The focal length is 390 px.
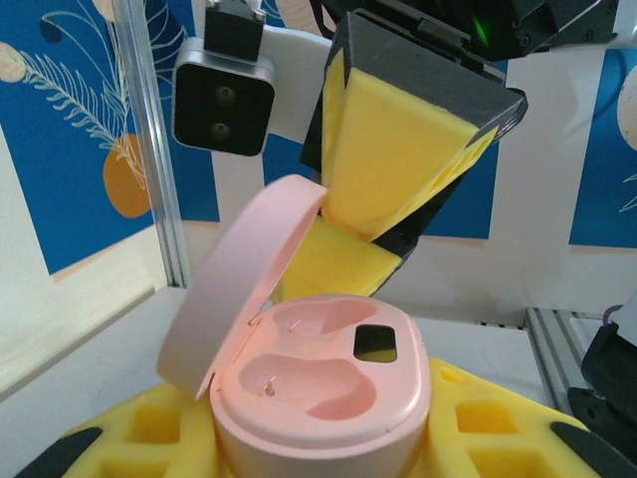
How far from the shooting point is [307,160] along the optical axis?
178 mm

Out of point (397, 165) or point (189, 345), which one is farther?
point (397, 165)

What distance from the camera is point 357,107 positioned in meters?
0.093

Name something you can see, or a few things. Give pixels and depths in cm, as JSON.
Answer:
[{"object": "case", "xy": [318, 389], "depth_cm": 6.6}]

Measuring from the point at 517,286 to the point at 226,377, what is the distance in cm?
72.8

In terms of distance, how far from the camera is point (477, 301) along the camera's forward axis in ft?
2.373

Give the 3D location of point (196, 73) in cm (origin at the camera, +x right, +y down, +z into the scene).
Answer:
(-4.9, -6.6, 15.6)

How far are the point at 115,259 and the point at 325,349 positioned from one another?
77.5 cm

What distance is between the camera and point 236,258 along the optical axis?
0.208ft

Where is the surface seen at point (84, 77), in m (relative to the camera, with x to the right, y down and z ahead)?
(-0.396, -0.268, 0.651)

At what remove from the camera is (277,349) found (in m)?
0.074

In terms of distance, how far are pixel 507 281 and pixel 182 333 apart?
28.65 inches

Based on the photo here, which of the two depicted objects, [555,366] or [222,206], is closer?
[555,366]

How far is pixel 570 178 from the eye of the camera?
609 mm

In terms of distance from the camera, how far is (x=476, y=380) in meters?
0.076

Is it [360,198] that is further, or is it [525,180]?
[525,180]

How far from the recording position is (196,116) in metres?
0.169

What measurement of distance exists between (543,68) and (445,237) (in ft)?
0.984
